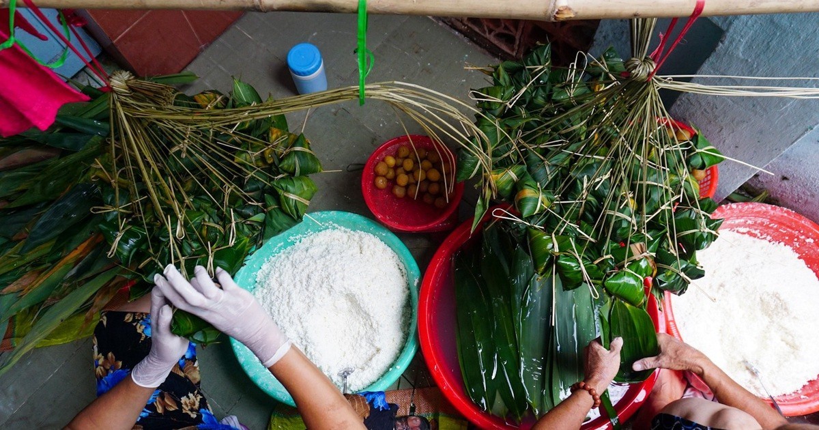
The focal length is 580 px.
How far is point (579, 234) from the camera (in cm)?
86.4
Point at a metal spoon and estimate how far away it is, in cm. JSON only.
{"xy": [762, 384], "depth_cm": 101.1}
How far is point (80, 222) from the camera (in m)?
0.933
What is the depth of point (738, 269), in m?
1.065
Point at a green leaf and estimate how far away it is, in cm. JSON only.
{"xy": [503, 316], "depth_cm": 103.7}
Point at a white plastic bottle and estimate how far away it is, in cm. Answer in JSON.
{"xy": [307, 68], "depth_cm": 127.3}
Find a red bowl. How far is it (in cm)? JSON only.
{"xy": [408, 205], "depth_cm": 123.3}
